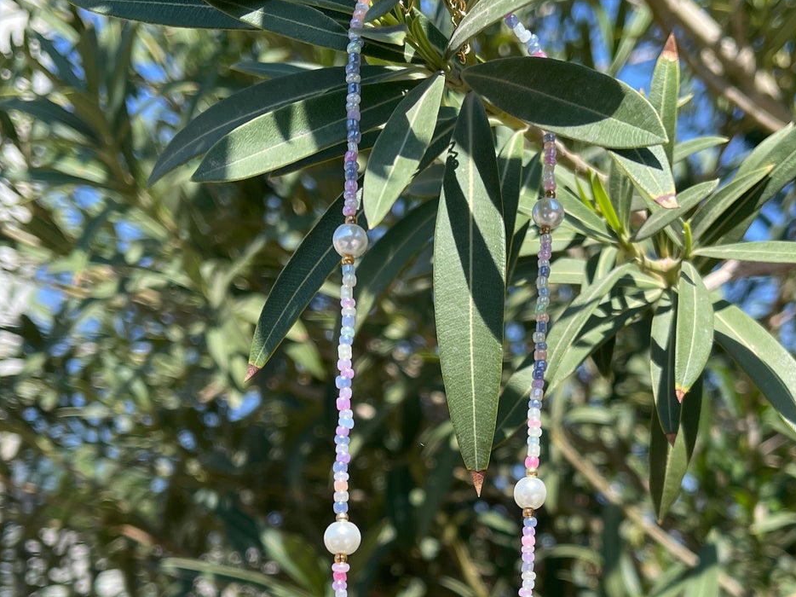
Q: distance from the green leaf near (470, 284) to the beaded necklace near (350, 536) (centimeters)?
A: 6.7 cm.
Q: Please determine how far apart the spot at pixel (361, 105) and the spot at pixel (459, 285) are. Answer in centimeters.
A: 4.8 cm.
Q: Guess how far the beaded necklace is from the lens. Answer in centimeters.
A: 32.8 cm.
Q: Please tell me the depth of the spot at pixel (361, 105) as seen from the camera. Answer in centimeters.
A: 31.0 cm.
